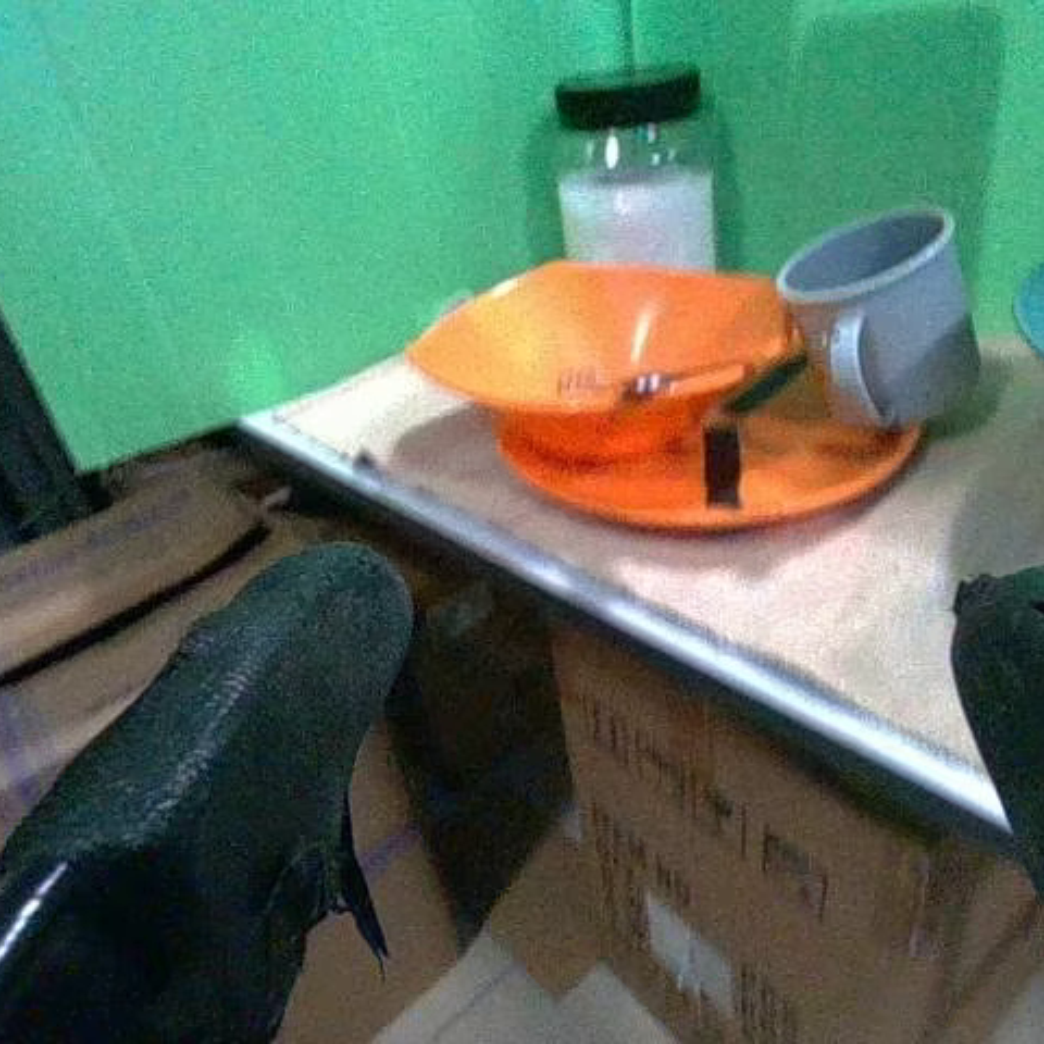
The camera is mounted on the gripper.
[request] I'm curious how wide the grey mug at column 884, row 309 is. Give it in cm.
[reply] It's about 7.3 centimeters across.
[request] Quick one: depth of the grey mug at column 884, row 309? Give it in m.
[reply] Its depth is about 0.360 meters.
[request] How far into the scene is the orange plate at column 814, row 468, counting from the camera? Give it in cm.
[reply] That's 38.8 centimeters.
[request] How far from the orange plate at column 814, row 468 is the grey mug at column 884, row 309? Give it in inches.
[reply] That's roughly 2.9 inches.
